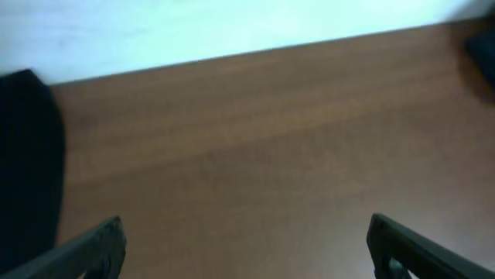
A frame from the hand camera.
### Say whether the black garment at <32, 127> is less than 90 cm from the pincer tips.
yep

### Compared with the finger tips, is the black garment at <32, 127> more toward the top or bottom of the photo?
top

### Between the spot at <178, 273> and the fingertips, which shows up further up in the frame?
the fingertips

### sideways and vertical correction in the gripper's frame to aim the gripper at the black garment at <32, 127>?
left 27.5 cm / down 5.3 cm

